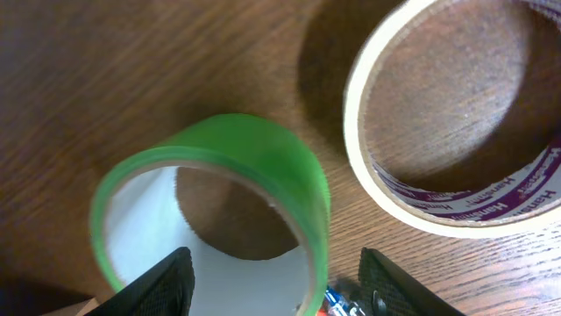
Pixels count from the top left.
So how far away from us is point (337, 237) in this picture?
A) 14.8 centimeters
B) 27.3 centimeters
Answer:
A
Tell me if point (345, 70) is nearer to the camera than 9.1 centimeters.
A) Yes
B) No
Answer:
B
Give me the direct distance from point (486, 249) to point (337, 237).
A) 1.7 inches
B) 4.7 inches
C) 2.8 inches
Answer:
C
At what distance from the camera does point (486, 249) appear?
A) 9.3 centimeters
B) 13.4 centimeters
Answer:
B
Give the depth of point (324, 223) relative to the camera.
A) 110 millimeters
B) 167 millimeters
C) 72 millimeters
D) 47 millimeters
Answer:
A
